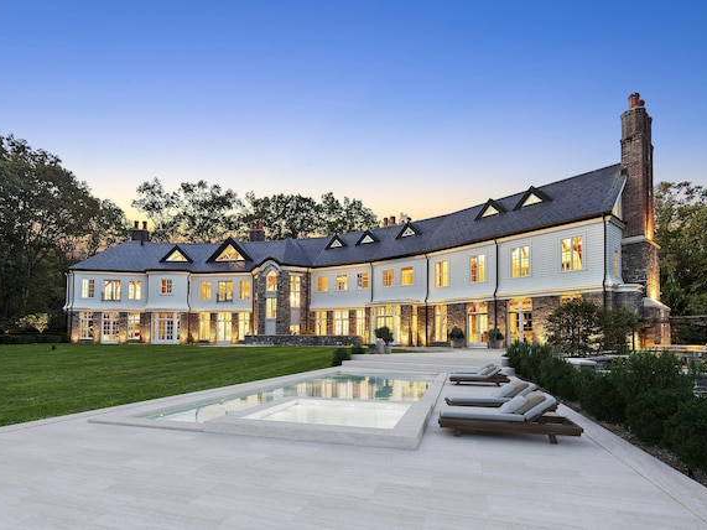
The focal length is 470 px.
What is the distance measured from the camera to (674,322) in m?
20.7

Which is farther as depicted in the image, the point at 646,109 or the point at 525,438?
the point at 646,109

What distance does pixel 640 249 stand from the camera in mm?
22185

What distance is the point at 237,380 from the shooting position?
48.6ft

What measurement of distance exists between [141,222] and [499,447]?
41.8 meters

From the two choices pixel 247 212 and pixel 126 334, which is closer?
pixel 126 334

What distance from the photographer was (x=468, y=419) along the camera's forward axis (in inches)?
274

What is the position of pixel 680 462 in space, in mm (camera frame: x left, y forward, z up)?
(-4224, 6122, -2555)

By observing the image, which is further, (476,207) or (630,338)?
(476,207)

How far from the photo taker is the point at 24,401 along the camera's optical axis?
10.3m

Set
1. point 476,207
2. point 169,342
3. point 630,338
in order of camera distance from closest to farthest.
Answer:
point 630,338
point 476,207
point 169,342

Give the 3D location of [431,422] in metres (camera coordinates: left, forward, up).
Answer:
(-1.33, 8.00, -2.70)

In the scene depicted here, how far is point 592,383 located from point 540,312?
49.1 ft

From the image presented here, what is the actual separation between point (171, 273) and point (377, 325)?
1773 cm

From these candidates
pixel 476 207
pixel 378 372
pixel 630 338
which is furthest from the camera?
pixel 476 207

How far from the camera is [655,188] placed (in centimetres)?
3807

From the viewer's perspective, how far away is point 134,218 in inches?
2196

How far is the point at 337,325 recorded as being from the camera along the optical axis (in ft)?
112

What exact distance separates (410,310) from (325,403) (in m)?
19.8

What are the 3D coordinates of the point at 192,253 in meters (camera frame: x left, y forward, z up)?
(13.93, 40.07, 1.01)

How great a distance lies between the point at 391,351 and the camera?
23.7 metres

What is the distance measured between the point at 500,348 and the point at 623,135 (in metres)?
12.1

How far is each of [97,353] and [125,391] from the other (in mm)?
16017
